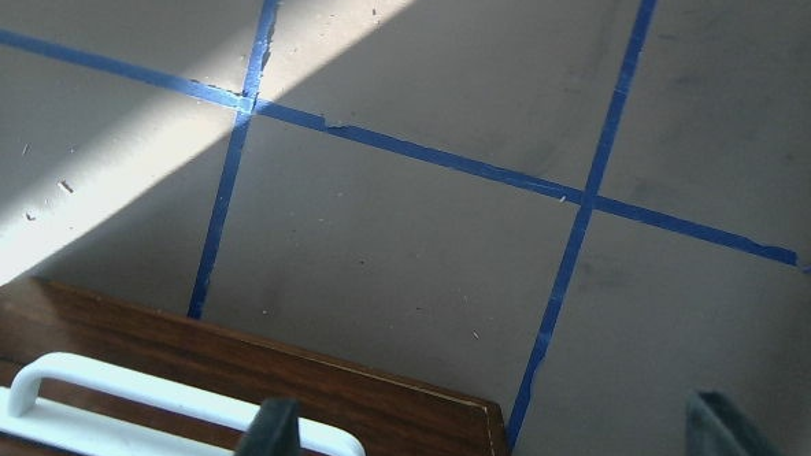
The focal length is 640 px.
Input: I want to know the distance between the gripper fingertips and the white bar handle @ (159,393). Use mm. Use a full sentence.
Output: The white bar handle @ (159,393) lies roughly 192 mm from the fingertips.
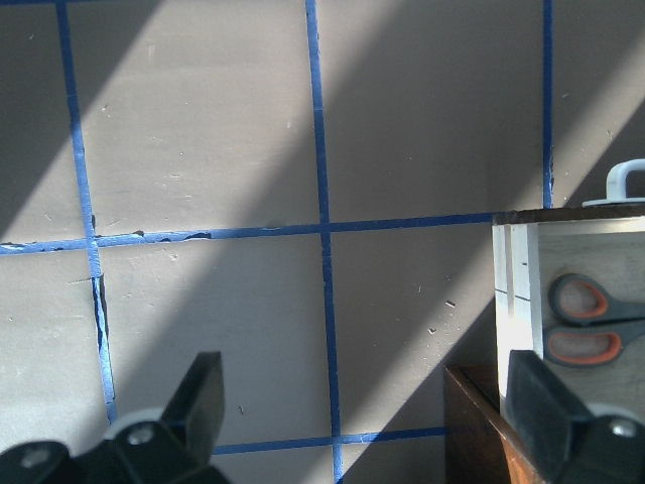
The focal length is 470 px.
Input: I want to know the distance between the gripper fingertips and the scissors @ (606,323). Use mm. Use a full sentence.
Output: The scissors @ (606,323) lies roughly 323 mm from the fingertips.
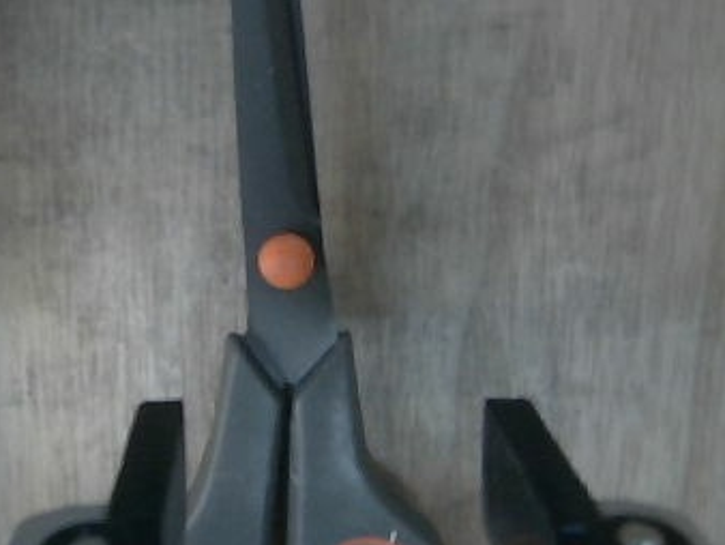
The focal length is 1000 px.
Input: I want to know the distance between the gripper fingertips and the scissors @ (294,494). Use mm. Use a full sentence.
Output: The scissors @ (294,494) lies roughly 28 mm from the fingertips.
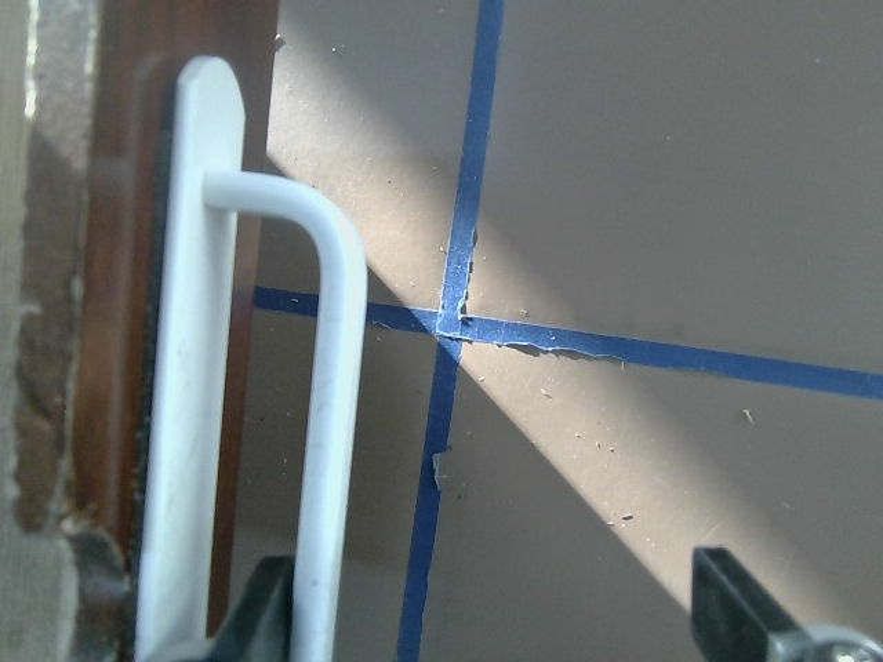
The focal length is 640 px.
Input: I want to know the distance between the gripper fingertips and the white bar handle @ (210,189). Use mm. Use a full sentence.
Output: The white bar handle @ (210,189) lies roughly 109 mm from the fingertips.
